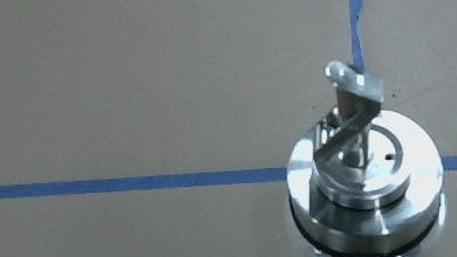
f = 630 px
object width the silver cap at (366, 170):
0.052 m
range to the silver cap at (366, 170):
0.199 m
